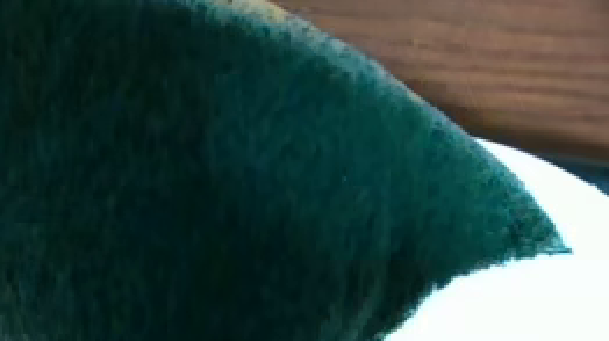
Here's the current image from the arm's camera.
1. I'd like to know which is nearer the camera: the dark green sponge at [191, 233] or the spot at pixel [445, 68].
the dark green sponge at [191, 233]
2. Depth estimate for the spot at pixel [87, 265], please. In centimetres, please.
7.3cm
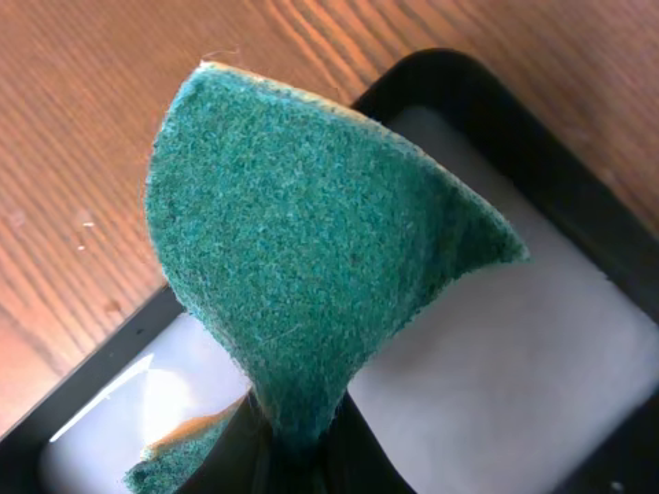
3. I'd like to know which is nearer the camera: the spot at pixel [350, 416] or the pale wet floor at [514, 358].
the spot at pixel [350, 416]
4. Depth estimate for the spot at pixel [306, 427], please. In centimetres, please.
7.4cm
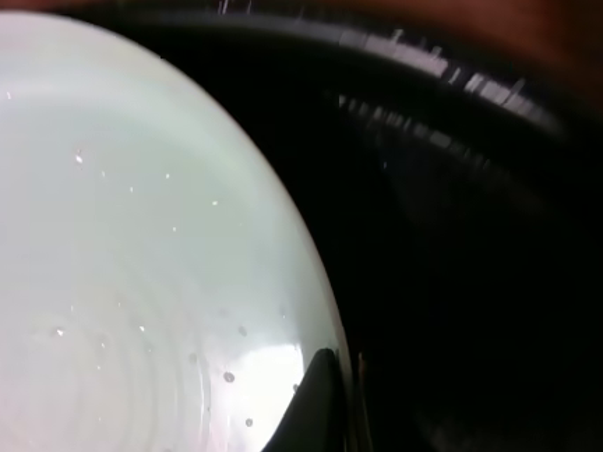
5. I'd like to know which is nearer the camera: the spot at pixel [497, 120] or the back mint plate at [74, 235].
the spot at pixel [497, 120]
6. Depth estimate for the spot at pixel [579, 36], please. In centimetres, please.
10.6cm
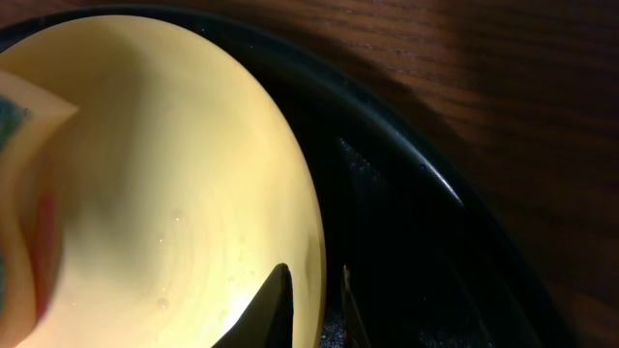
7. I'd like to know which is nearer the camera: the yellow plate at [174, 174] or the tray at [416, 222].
the tray
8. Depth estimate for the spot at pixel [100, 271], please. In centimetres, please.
13.2cm
